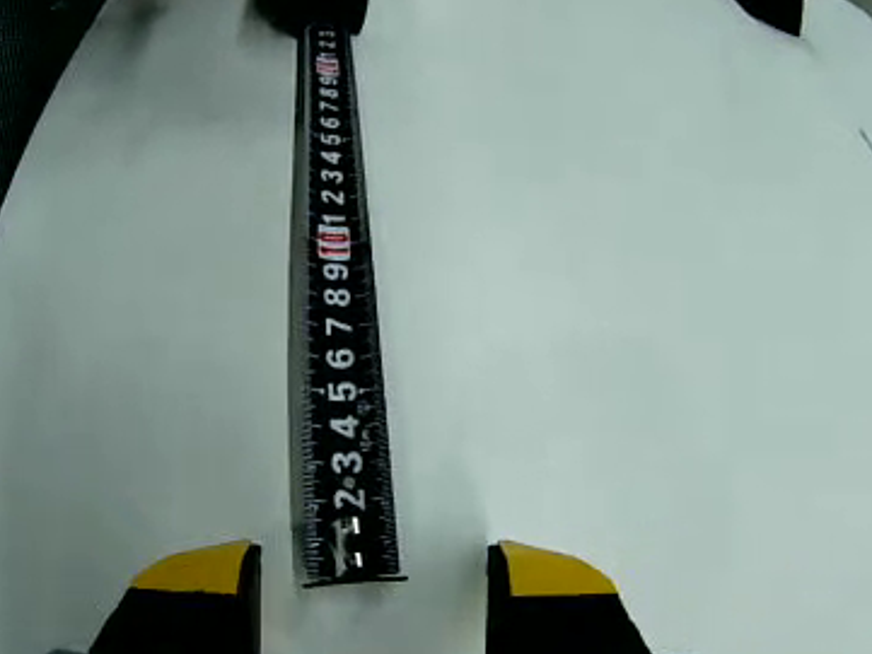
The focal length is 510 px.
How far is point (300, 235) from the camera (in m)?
0.169
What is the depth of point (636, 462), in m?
0.143
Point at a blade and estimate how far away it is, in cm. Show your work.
Location: (336, 331)
Edges: (290, 306), (376, 297)
Size in the image = √((376 - 290)² + (306 - 297)²) = 86 px
Real size ≈ 2.7 cm
Distance = focal length × real size / size in the image = 510 × 2.7 / 86 = 16.0 cm
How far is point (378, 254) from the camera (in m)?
0.173
